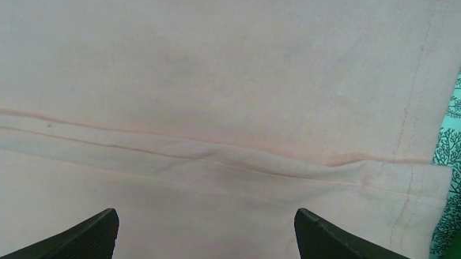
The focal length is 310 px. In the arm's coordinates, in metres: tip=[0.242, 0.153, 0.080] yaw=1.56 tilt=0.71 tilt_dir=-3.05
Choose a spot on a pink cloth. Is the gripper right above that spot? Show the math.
Pink cloth: pixel (203, 110)
Going straight down, the gripper lands at: (214, 187)
Offset right in the picture ≈ -0.008 m
Offset up in the picture ≈ 0.053 m
Picture right, in the arm's axes = (cos(yaw), sin(yaw)) = (cos(1.56), sin(1.56)) = (0.011, 1.000)
Picture up, in the arm's axes = (-sin(yaw), cos(yaw)) = (-1.000, 0.011)
Move = offset right · picture right + offset up · picture up = -0.008 · (0.011, 1.000) + 0.053 · (-1.000, 0.011) = (-0.053, -0.007) m
Target = tip + move = (0.242, 0.153) + (-0.053, -0.007) = (0.189, 0.146) m
Distance to move = √((-0.053)² + (-0.007)²) = 0.053 m
Lined up (within 0.02 m)? 0.053 ≥ 0.02, so no
